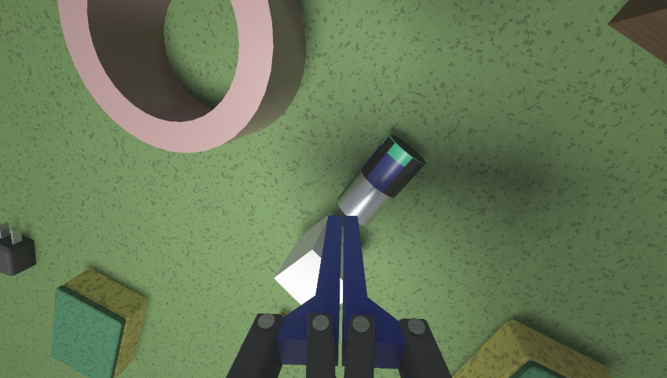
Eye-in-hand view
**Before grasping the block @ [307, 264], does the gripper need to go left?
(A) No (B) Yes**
(B) Yes

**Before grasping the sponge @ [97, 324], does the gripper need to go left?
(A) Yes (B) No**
(A) Yes

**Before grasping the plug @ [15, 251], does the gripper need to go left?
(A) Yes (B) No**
(A) Yes

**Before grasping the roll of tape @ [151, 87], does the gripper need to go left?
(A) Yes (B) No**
(A) Yes

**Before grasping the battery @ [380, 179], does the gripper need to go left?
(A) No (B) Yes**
(A) No

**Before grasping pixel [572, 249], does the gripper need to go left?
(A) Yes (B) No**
(B) No

